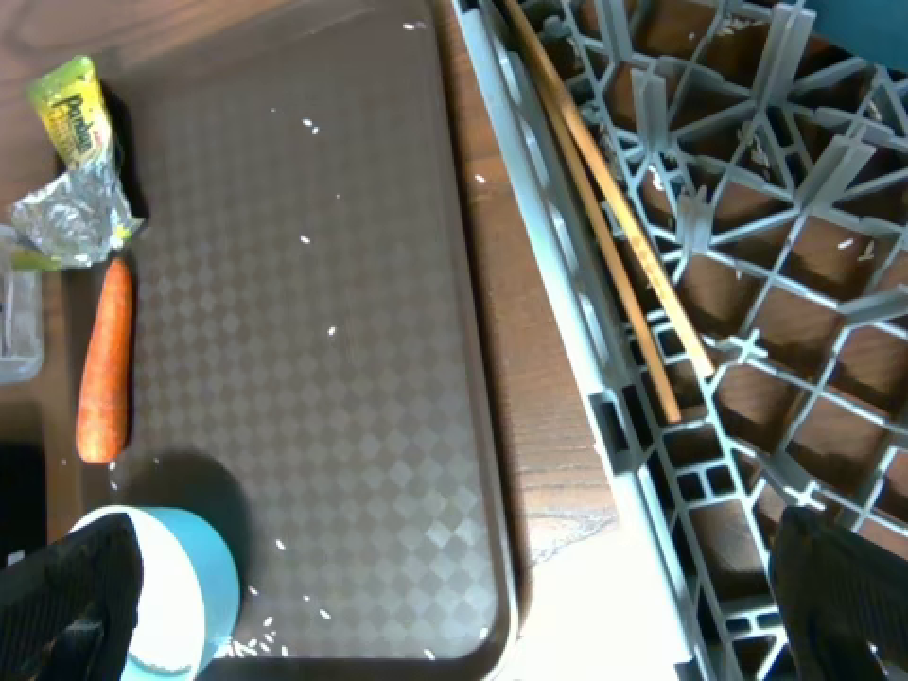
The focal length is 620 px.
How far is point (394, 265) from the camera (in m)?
0.36
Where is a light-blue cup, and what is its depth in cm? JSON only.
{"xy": [173, 587], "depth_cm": 37.2}
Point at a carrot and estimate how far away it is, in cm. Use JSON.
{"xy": [103, 360], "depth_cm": 40.5}
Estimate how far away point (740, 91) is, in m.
0.28
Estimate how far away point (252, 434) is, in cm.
38.5
